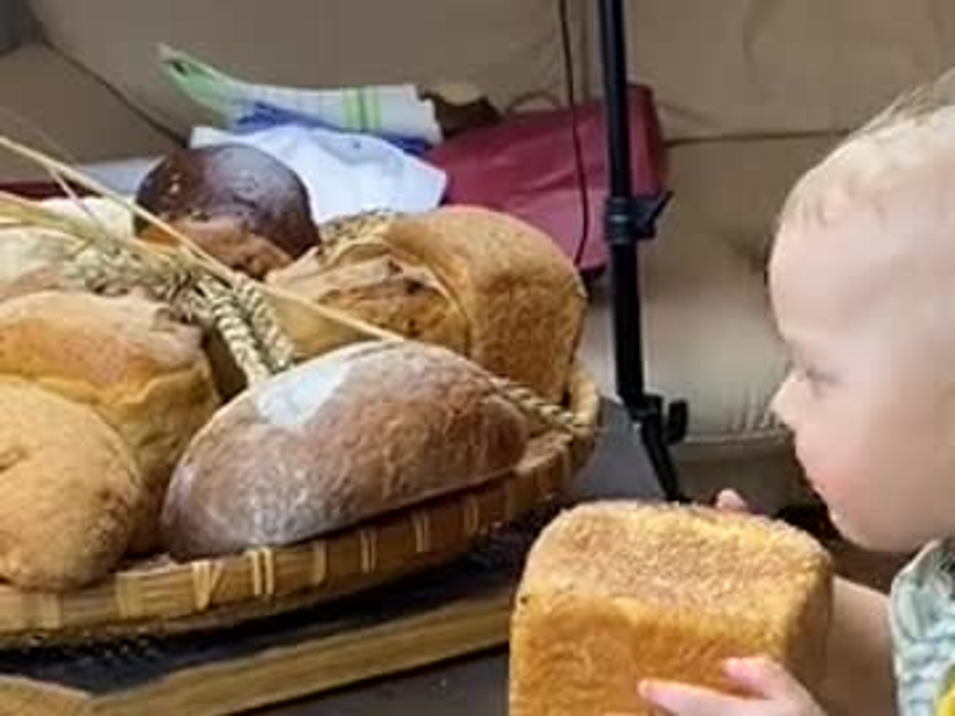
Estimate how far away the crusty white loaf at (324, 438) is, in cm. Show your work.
Opposite edges: (161, 531), (522, 412)
Actual span ≈ 17.1 cm
Apparent span = √((522 − 161)² + (531 − 412)²) = 380 px
Focal length ≈ 2620 px
Depth = focal length × actual span ÷ apparent span = 2620 × 17.1 ÷ 380 = 117.9 cm
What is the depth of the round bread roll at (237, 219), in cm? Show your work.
Opposite edges: (165, 156), (305, 253)
Actual span ≈ 9.3 cm
Apparent span = √((305 − 165)² + (253 − 156)²) = 170 px
Depth = focal length × actual span ÷ apparent span = 2620 × 9.3 ÷ 170 = 143.3 cm
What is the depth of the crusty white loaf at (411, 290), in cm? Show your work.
Opposite edges: (269, 274), (565, 398)
Actual span ≈ 16.8 cm
Apparent span = √((565 − 269)² + (398 − 274)²) = 321 px
Depth = focal length × actual span ÷ apparent span = 2620 × 16.8 ÷ 321 = 137.1 cm
